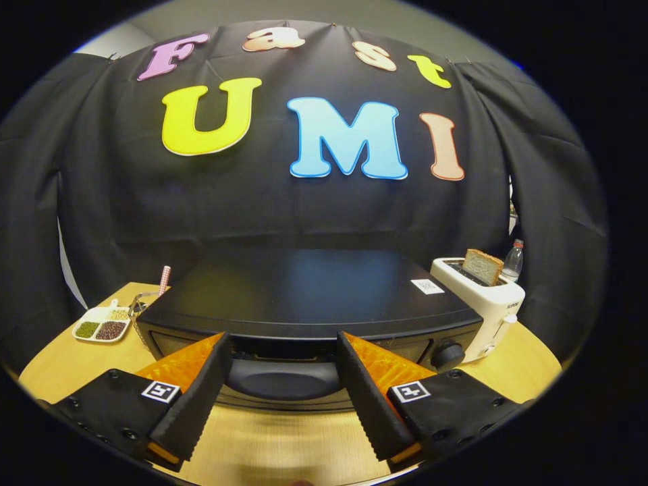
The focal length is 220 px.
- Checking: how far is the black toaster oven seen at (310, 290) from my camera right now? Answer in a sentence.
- The depth at the black toaster oven seen at (310, 290) is 22.0cm.
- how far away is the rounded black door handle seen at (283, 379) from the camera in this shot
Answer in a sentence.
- Measured from the camera, the rounded black door handle seen at (283, 379) is 11.9cm away.
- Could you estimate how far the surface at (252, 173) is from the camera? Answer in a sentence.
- Relative to the camera, the surface at (252, 173) sits at a depth of 55.7cm.
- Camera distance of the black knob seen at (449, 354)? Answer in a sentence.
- Seen from the camera, the black knob seen at (449, 354) lies at a depth of 16.3cm.
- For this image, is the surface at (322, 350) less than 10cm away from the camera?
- No
